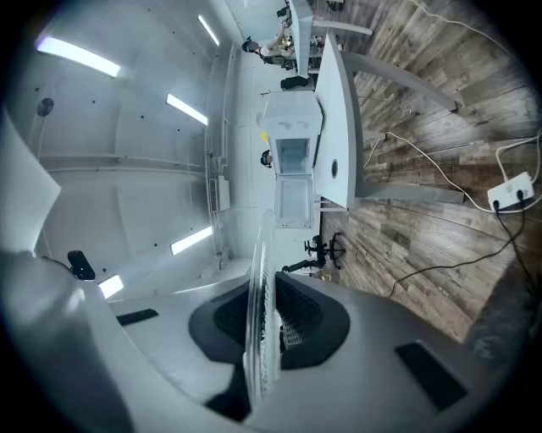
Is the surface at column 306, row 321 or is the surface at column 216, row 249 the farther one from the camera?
the surface at column 216, row 249
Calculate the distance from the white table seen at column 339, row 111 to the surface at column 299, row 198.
53.5 centimetres
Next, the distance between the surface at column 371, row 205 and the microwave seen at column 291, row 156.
105.4 centimetres
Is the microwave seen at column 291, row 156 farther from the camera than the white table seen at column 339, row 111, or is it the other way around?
the microwave
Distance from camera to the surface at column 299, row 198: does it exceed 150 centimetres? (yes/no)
no
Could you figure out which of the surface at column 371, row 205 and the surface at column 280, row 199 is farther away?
the surface at column 371, row 205
